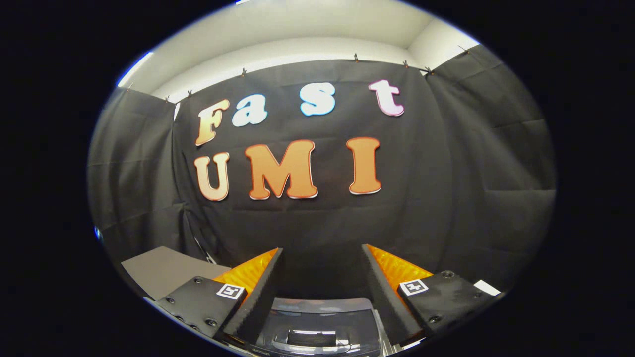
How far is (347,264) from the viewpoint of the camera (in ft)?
2.664

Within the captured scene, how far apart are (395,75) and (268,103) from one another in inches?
33.59

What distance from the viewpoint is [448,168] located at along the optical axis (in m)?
0.748

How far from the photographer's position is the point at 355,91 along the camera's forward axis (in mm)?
763

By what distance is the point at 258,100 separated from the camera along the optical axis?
2.620 feet

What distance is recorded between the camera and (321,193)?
0.789 metres

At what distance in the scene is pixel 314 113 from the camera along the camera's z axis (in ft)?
2.566

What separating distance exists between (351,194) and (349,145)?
282 mm

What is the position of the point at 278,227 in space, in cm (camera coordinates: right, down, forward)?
(-24.0, 29.2, 81.6)

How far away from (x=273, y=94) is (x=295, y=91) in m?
0.136

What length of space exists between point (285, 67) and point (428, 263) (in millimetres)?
1840

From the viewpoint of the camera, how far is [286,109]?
2.593 feet

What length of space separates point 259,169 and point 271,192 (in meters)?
0.152

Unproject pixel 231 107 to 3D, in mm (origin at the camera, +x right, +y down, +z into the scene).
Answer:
(-592, -554, 809)

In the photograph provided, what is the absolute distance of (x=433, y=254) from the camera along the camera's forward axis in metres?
0.771

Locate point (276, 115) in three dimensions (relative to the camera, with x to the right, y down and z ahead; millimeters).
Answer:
(-253, -418, 795)

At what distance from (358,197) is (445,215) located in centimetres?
61.9

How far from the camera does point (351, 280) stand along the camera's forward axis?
82.6cm
